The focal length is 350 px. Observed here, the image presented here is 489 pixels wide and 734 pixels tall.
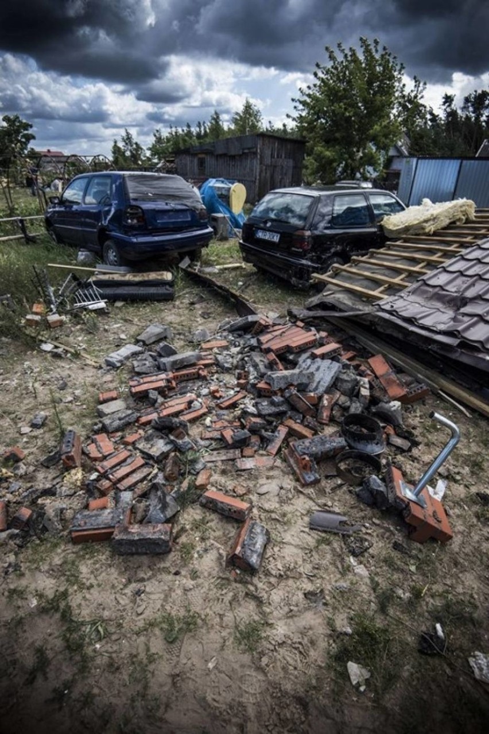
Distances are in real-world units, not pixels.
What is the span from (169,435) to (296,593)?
1.63m

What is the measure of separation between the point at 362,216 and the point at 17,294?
610cm

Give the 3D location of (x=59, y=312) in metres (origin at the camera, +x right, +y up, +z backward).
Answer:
(-2.95, 0.87, -5.57)

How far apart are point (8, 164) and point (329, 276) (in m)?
17.0

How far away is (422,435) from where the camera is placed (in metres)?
3.30

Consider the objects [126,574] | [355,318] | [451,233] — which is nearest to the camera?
[126,574]

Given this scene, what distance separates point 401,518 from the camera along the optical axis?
2508 mm

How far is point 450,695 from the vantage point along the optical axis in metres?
1.70

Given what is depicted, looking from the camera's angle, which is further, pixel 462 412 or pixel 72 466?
pixel 462 412

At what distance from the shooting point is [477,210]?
650cm

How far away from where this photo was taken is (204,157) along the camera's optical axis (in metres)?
20.3

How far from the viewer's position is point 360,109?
1324 centimetres

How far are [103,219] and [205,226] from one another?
6.39 feet

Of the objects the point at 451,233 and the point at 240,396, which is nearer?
the point at 240,396

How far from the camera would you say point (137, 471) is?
2.86 metres

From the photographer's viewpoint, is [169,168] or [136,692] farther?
[169,168]

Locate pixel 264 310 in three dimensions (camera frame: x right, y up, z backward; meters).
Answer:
(0.34, 0.97, -5.99)

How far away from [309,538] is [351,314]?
2856 mm

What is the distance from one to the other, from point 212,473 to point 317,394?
133 cm

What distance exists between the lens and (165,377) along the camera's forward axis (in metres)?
3.94

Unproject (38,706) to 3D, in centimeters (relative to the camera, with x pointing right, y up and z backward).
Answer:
(-97, -160, -165)

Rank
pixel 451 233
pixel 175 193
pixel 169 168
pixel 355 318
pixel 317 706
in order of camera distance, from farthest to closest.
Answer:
pixel 169 168 → pixel 175 193 → pixel 451 233 → pixel 355 318 → pixel 317 706

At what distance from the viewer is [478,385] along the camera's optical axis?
3.65m
